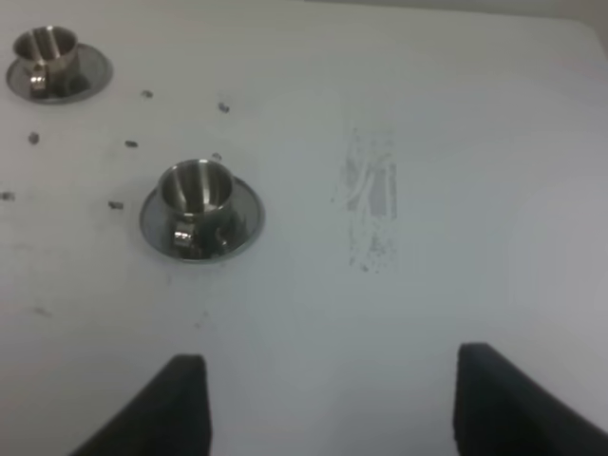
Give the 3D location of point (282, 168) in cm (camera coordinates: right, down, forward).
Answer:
(-1.7, -5.7, 51.0)

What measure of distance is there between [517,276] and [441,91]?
0.23m

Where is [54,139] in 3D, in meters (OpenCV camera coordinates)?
(-0.223, -0.084, 0.522)

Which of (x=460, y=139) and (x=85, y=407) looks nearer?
(x=85, y=407)

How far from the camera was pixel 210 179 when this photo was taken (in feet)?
1.48

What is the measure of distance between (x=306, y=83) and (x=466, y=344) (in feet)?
1.05

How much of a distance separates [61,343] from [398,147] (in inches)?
12.99

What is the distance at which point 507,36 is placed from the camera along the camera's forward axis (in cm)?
67.1

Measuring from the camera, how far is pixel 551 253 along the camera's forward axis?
465mm

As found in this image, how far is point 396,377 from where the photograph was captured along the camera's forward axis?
38.8 centimetres

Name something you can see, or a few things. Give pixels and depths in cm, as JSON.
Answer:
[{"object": "cups", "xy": [47, 43], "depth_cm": 56.2}]

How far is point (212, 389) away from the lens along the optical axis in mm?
376

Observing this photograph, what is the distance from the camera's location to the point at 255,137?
1.758 feet

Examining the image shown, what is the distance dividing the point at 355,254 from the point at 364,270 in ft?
0.05

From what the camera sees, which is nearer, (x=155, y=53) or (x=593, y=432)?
(x=593, y=432)

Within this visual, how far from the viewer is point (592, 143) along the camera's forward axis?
555 mm

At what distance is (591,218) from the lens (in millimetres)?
492

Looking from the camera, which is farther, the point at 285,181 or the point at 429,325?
the point at 285,181
